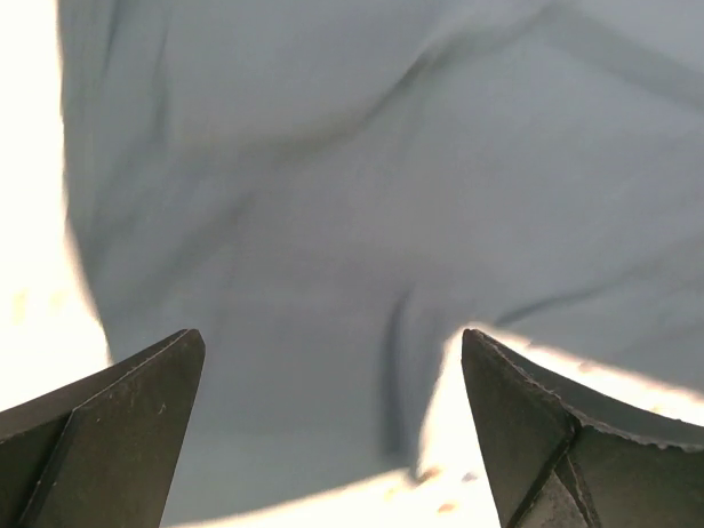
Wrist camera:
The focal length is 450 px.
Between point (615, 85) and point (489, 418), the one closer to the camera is point (489, 418).
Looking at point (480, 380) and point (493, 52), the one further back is point (493, 52).
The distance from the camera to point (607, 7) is 29 cm.
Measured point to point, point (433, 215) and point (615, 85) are 16 cm apart.
